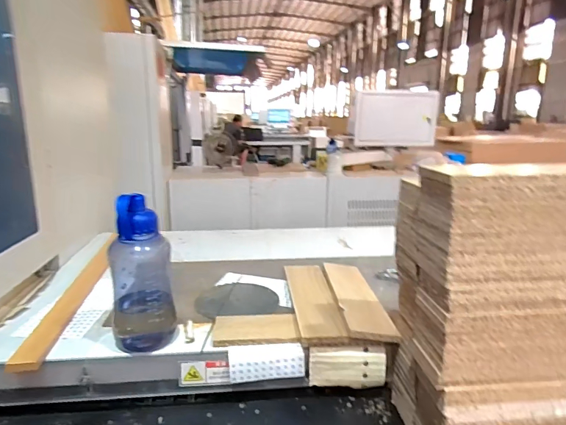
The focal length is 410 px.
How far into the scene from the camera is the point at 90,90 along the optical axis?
4.860 feet

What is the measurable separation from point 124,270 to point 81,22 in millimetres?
1049

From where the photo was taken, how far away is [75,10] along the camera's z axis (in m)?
1.322

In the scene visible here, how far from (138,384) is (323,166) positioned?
2.329 m

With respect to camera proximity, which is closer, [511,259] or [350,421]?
[511,259]

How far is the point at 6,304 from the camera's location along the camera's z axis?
900 mm

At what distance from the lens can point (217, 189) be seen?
2520mm

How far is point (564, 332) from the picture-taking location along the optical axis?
0.552 meters

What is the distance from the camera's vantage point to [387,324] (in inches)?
29.04

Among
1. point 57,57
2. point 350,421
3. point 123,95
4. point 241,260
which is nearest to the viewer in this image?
point 350,421

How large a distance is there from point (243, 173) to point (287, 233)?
1470 mm

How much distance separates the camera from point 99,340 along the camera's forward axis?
74.7cm

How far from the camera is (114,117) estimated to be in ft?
5.525

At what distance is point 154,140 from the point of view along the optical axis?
2.258m

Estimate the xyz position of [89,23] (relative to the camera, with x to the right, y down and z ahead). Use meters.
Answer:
(-0.678, -0.662, 1.429)

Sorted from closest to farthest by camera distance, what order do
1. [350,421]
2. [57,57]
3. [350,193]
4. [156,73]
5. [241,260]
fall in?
[350,421], [241,260], [57,57], [156,73], [350,193]

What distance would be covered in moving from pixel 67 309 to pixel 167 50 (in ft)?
7.383

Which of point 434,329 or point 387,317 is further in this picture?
point 387,317

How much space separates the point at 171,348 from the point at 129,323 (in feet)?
0.277

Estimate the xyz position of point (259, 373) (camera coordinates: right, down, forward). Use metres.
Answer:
(-0.040, 0.279, 0.710)

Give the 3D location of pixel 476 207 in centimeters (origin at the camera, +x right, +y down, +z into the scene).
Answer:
(24.1, -0.6, 50.9)

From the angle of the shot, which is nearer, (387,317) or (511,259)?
(511,259)

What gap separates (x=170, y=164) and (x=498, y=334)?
241.5 cm
